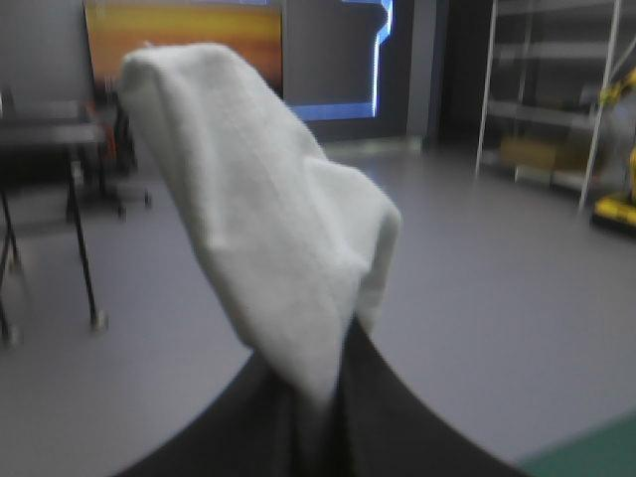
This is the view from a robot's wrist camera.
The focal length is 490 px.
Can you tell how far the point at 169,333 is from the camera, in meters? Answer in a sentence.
Looking through the camera, the point at 169,333 is about 2.093 m away.
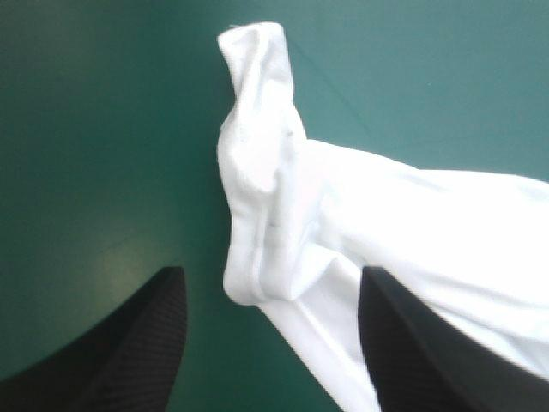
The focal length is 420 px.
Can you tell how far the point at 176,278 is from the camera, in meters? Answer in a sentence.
Looking through the camera, the point at 176,278 is about 0.107 m away.
